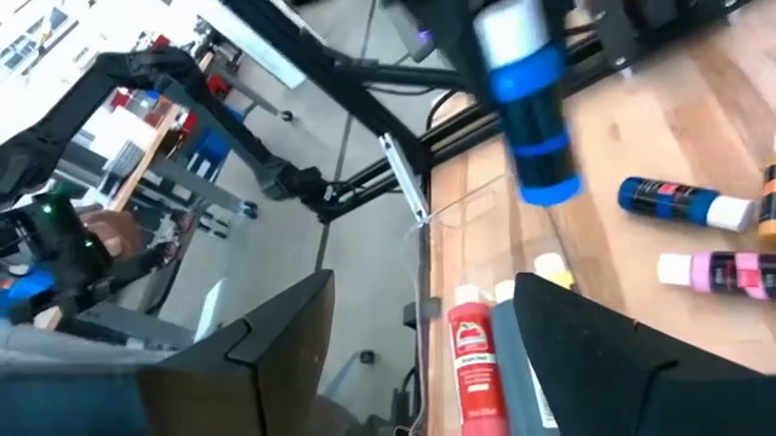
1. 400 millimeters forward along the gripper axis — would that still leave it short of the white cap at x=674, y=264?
no
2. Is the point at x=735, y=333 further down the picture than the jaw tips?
yes
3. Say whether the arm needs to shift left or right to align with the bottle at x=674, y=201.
right
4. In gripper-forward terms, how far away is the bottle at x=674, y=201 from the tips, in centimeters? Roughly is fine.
about 24 centimeters
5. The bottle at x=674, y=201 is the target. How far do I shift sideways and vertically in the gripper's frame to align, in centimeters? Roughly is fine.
right by 25 centimeters, then down by 5 centimeters
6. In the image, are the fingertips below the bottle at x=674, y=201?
yes
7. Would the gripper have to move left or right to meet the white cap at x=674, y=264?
right
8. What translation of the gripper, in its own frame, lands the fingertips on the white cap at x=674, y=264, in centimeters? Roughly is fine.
right by 23 centimeters, then down by 10 centimeters, then forward by 20 centimeters
